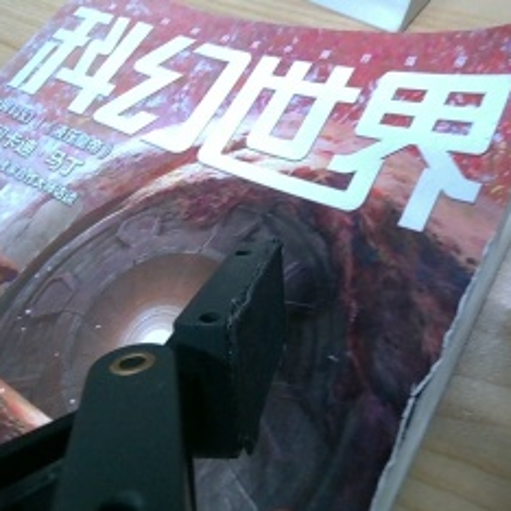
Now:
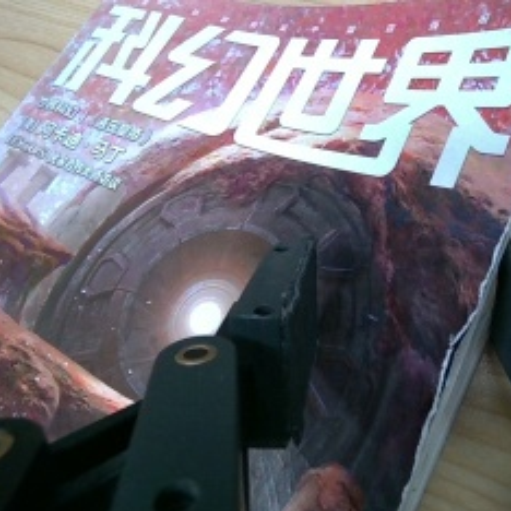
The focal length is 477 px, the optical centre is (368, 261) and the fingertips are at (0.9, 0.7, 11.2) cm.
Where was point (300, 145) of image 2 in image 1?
[266, 168]
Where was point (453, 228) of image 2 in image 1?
[420, 272]
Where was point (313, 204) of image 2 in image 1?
[276, 232]
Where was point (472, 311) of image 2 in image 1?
[436, 360]
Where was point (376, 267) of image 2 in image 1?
[339, 306]
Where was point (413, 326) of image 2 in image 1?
[375, 371]
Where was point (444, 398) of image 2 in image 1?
[403, 449]
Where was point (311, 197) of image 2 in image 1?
[274, 225]
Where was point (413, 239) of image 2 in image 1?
[379, 280]
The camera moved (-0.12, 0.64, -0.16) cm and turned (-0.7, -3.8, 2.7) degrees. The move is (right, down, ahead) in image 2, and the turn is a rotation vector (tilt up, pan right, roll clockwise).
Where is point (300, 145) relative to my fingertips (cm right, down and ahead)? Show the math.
In image 1: (266, 168)
Lens distortion: small
With the camera's turn undone = (266, 168) rotated by (0.7, 3.8, -2.7) degrees = (294, 167)
Shift in y = 167 − 145 = 22 px
Pixels from centre = 167 − 261 = -94 px
Depth = (focal length × move down − pixels from centre × move ahead) / shift = (477 × 0.64 − (-94) × (-0.16)) / 22 = (305.28 − 15.04) / 22 = 290.24 / 22 = 13.2 cm
Right of the camera = (x − centre x) × depth / focal length = (300 − 368) × 13.2 / 477 = -1.9 cm
Down from the camera = (y − centre y) × depth / focal length = (145 − 261) × 13.2 / 477 = -3.2 cm
Offset = (right, down, depth) − fingertips = (-1.9, -3.2, 13.2) − (0.9, 0.7, 11.2) = (-2.8, -3.9, 2.0) cm
Between the fingers? no
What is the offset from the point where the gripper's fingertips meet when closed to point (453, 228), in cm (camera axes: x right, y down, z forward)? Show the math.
In image 1: (420, 272)
Lens distortion: small
With the camera's turn undone = (420, 272) rotated by (0.7, 3.8, -2.7) degrees = (453, 263)
Shift in y = 263 − 228 = 35 px
Pixels from centre = 263 − 261 = 2 px
Depth = (focal length × move down − pixels from centre × move ahead) / shift = (477 × 0.64 − 2 × (-0.16)) / 35 = (305.28 − (-0.32)) / 35 = 305.6 / 35 = 8.7 cm
Right of the camera = (x − centre x) × depth / focal length = (453 − 368) × 8.7 / 477 = 1.6 cm
Down from the camera = (y − centre y) × depth / focal length = (228 − 261) × 8.7 / 477 = -0.6 cm
Offset = (right, down, depth) − fingertips = (1.6, -0.6, 8.7) − (0.9, 0.7, 11.2) = (0.7, -1.3, -2.5) cm
Between the fingers? no
